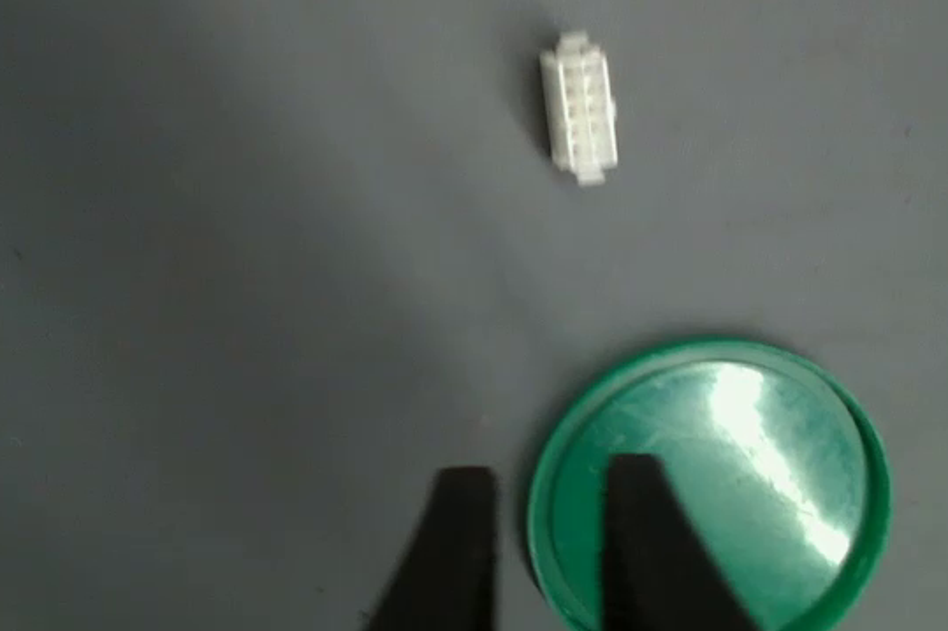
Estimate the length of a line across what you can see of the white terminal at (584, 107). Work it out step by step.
Real span ≈ 1.4 cm
Edges: (546, 113), (614, 104)
Apparent span = √((614 - 546)² + (113 - 104)²) = 69 px
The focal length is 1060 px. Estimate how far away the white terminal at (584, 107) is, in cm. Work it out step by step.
Depth = focal length × real span / apparent span = 1060 × 1.4 / 69 = 21.5 cm
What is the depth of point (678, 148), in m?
0.240
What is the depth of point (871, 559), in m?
0.258
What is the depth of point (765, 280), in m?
0.247
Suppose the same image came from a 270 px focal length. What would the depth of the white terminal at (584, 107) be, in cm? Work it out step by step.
Depth = focal length × real span / apparent span = 270 × 1.4 / 69 = 5.5 cm
